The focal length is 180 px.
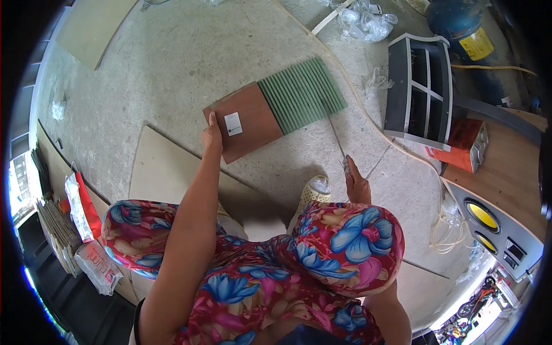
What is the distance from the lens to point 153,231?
218 mm

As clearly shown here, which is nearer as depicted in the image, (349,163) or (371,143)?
(349,163)

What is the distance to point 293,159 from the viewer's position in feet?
1.741

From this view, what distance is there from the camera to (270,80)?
453 mm

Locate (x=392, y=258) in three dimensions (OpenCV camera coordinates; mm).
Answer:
(116, 89, 145)

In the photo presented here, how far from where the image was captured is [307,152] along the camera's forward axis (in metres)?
0.524

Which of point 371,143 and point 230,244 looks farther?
point 371,143

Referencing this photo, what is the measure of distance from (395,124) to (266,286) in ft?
1.719

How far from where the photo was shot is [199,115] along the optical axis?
1.573 ft

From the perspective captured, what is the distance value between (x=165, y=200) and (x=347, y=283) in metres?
0.611

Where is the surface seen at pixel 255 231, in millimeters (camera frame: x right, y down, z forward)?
(-88, 196, 571)

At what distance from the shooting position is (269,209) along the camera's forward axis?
56.8 cm

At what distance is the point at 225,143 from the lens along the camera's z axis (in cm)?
47.1

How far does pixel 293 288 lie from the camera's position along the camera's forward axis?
0.180 metres

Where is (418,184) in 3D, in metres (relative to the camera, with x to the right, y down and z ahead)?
(0.553, 0.046, 0.560)

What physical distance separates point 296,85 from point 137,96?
54.7cm

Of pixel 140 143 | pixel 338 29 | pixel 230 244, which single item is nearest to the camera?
pixel 230 244

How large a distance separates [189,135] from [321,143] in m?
0.405

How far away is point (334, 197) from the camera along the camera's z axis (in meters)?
0.563

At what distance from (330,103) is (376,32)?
12.24 inches

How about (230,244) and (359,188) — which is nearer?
(230,244)

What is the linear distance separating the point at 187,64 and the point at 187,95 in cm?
10.5

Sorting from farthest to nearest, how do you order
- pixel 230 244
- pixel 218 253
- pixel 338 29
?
pixel 338 29
pixel 230 244
pixel 218 253
